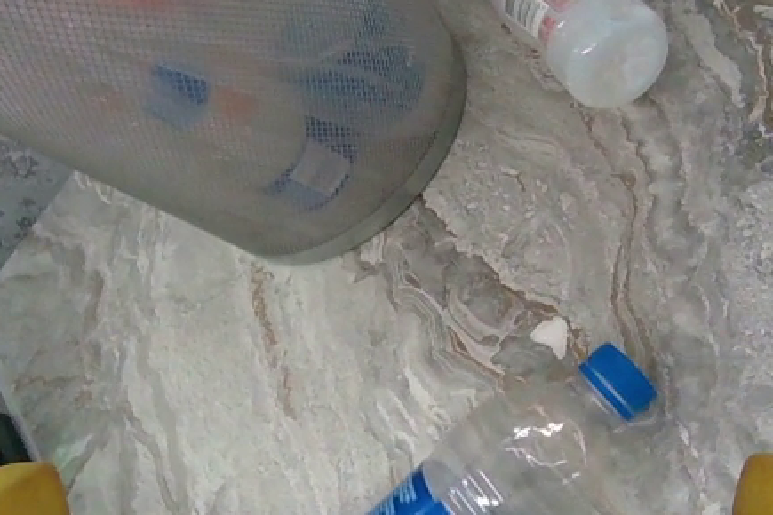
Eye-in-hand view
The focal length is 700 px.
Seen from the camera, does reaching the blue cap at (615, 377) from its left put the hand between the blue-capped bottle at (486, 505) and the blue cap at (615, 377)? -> Yes.
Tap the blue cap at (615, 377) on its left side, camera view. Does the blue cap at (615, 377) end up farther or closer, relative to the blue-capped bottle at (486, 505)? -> Farther.
